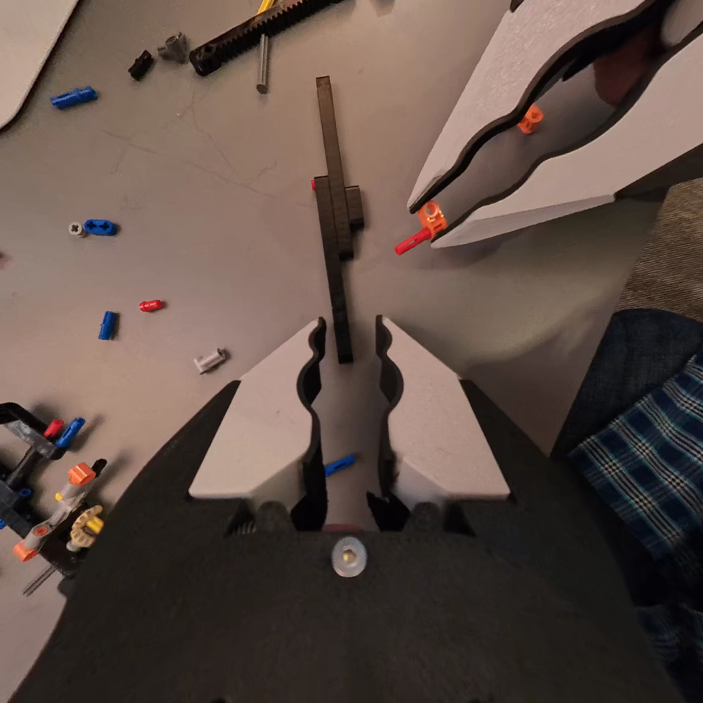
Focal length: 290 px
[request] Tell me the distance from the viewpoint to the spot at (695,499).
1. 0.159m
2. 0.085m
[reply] 1
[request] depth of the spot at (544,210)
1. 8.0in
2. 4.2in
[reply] 2
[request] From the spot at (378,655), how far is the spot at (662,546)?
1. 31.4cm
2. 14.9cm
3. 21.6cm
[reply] 3
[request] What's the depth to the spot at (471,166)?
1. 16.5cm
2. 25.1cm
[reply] 1
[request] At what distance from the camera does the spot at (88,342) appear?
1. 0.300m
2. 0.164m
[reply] 2
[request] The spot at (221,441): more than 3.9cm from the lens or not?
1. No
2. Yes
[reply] 2
